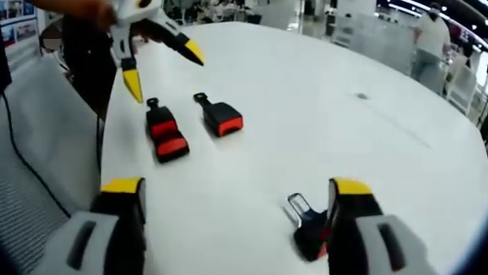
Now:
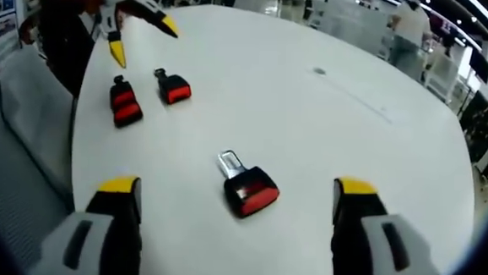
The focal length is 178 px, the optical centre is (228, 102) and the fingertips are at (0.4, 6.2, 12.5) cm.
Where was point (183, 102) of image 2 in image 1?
[233, 135]
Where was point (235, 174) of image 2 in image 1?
[307, 220]
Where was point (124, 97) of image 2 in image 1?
[164, 127]
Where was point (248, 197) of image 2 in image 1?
[321, 243]
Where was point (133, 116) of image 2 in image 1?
[179, 151]
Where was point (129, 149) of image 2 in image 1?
[176, 188]
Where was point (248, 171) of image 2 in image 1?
[318, 215]
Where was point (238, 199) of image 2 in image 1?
[311, 244]
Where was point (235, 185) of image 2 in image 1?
[307, 232]
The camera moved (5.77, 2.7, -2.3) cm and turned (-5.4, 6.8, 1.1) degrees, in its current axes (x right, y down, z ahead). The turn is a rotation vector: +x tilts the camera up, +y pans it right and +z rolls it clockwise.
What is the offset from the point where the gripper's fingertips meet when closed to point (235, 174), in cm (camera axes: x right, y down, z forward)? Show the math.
Same point in image 1: (307, 220)
Lens distortion: too large to triangulate
Depth ~ 20.1 cm
Right of the camera ~ 0.9 cm
Down from the camera ~ 8.7 cm
From the fingertips = (right, down, depth) - fingertips = (0.9, 8.7, 20.1) - (0.4, 6.2, 12.5) = (0.5, 2.5, 7.6) cm
If I closed now, would that point be between the fingertips? no
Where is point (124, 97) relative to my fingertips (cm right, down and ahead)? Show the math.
Same point in image 1: (164, 127)
Lens distortion: too large to triangulate
Depth ~ 29.3 cm
Right of the camera ~ -19.4 cm
Down from the camera ~ -0.8 cm
From the fingertips = (right, down, depth) - fingertips = (-19.4, -0.8, 29.3) - (0.4, 6.2, 12.5) = (-19.8, -7.0, 16.8) cm
If I closed now, would that point be between the fingertips? no
